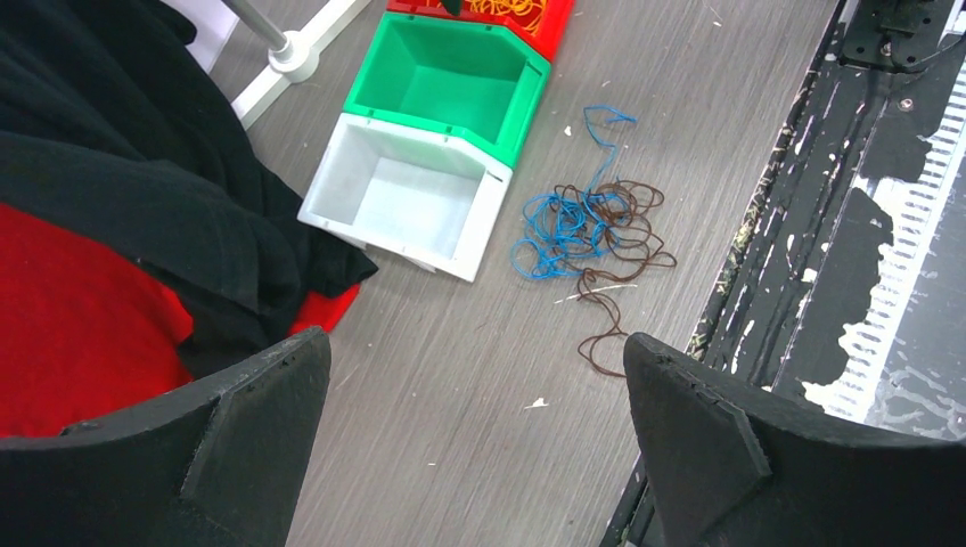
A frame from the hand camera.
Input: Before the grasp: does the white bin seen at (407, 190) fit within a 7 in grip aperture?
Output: Yep
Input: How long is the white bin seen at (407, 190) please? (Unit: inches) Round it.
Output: It's about 7 in long.
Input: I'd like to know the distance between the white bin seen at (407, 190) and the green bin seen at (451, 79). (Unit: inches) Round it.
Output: About 6 in, straight-line.
